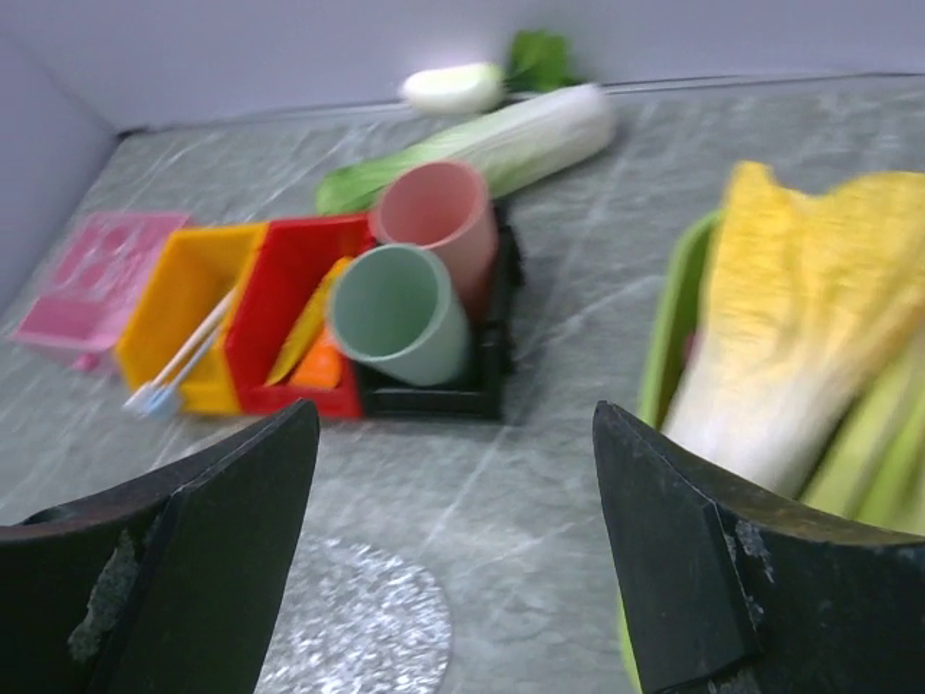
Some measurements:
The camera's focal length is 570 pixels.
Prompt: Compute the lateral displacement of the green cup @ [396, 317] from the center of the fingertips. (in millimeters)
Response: Best guess: 55 mm left.

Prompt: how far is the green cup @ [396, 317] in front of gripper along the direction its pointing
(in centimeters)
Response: About 21.3 cm, forward only.

